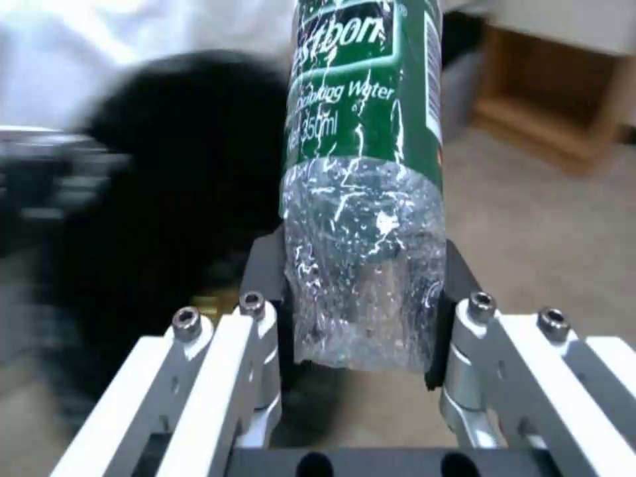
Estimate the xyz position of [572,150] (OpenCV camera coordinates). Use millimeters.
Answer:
(777, -208, 979)

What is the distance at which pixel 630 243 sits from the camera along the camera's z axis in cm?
80.0

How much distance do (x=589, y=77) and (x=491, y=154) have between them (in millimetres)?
398

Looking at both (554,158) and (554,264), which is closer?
(554,264)

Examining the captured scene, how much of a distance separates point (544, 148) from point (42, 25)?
1261mm

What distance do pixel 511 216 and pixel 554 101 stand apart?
51.3cm

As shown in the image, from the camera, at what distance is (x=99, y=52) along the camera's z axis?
46.6 cm

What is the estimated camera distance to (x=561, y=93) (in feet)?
3.821

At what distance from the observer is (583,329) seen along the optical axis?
0.653 metres

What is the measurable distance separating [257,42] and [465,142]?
816 mm

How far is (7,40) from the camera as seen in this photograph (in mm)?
412

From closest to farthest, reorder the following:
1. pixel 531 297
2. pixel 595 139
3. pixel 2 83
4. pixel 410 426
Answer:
pixel 2 83, pixel 410 426, pixel 531 297, pixel 595 139

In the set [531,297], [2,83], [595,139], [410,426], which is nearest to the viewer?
[2,83]

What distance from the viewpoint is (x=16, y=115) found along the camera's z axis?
444mm

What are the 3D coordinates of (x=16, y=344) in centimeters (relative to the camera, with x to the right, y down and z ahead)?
(-58.3, 15.1, 61.6)

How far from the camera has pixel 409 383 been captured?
0.596 m

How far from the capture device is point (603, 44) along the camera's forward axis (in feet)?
2.782

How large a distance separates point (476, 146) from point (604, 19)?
38.4 cm

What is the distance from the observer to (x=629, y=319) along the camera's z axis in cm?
66.5

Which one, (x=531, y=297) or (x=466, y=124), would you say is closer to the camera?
(x=531, y=297)

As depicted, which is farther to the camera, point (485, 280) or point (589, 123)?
point (589, 123)

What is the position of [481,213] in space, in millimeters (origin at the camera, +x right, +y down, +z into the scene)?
(449, -56, 888)

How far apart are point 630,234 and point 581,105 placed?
46.3cm
